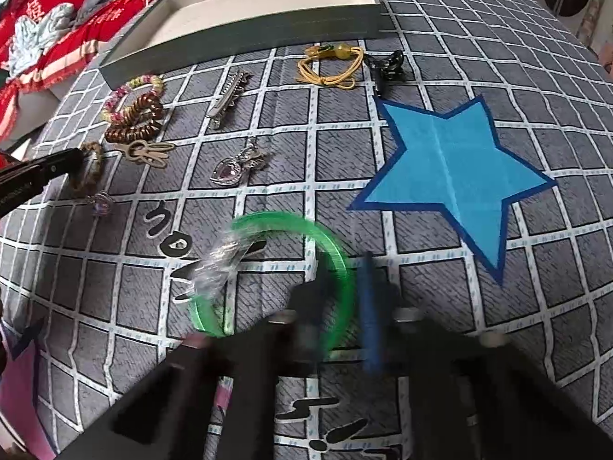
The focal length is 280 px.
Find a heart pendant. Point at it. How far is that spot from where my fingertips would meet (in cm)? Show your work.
Where the fingertips would meet: at (344, 268), depth ≈ 12.9 cm
Heart pendant: at (237, 166), depth ≈ 15.6 cm
Ahead = object depth − fingertip depth = 15.6 − 12.9 = 2.7 cm
Right of the fingertips ≈ -6.1 cm
Down from the fingertips ≈ -5.0 cm
Distance = √(ahead² + right² + down²) = √(2.7² + (-6.1)² + (-5.0)²) = 8.3 cm
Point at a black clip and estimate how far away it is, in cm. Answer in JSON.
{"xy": [387, 65], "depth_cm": 18.4}
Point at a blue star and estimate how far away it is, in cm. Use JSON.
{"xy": [447, 166], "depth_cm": 15.8}
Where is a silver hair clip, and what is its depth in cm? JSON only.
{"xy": [228, 97], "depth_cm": 18.4}
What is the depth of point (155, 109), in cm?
17.4
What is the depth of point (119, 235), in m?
0.137
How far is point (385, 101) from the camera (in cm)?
18.6
